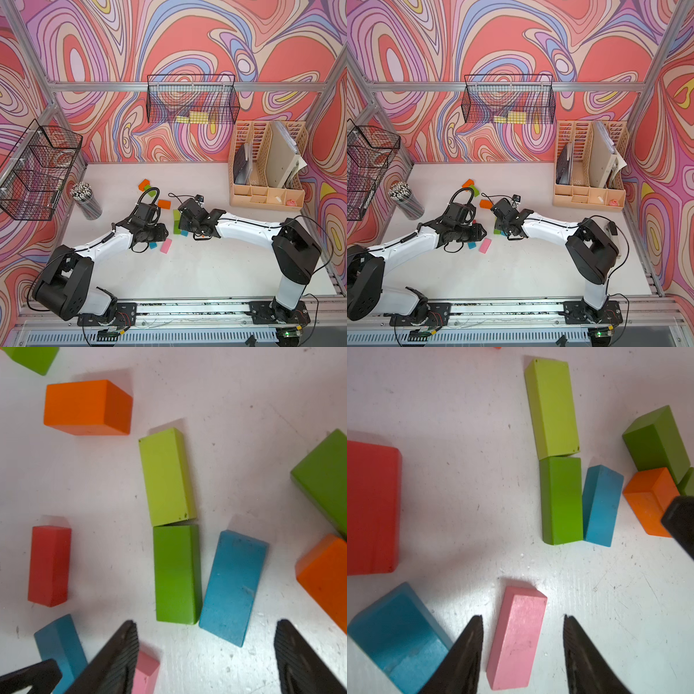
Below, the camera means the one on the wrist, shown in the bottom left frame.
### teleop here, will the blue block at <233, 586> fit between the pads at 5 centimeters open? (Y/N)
Y

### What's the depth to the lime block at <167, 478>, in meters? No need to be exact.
0.16 meters from the camera.

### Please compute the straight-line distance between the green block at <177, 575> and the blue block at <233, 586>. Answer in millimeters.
About 38 millimeters apart.

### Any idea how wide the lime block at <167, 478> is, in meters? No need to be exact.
Maybe 0.03 meters.

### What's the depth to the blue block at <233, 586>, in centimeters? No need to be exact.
Roughly 15 centimeters.

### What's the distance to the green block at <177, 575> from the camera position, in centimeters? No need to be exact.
About 16 centimeters from the camera.

